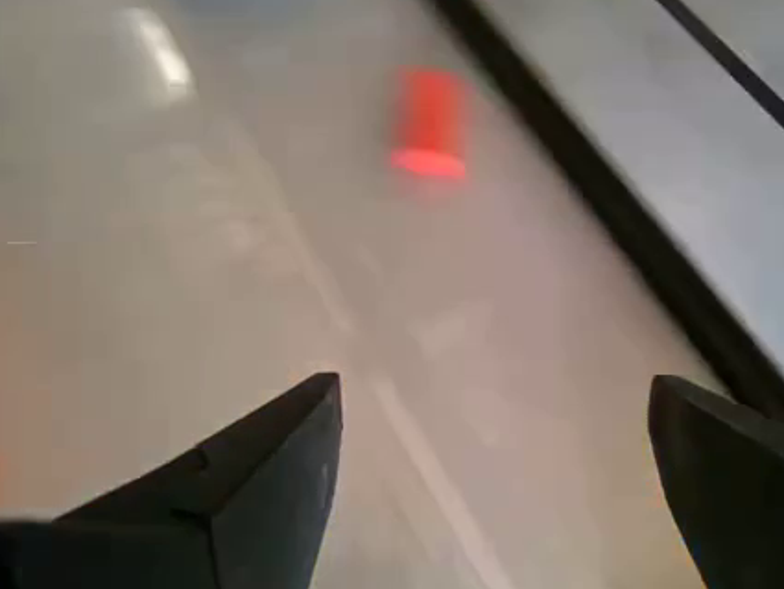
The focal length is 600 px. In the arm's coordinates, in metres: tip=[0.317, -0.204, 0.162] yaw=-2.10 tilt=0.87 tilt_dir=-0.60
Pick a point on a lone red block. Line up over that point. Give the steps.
Lone red block: pixel (430, 119)
Spot straight below the gripper: (423, 541)
Offset right in the picture ~ -0.001 m
Offset up in the picture ~ 0.214 m
Picture right, in the arm's axes = (cos(yaw), sin(yaw)) = (cos(-2.10), sin(-2.10)) = (-0.505, -0.863)
Picture up, in the arm's axes = (-sin(yaw), cos(yaw)) = (0.863, -0.505)
Move = offset right * picture right + offset up * picture up = -0.001 * (-0.505, -0.863) + 0.214 * (0.863, -0.505) = (0.185, -0.107) m
Target = tip + move = (0.317, -0.204) + (0.185, -0.107) = (0.502, -0.311) m
Length of the move = sqrt(0.185**2 + (-0.107)**2) = 0.214 m
Lined up before moving (within 0.02 m)? 0.214 >= 0.02, so no
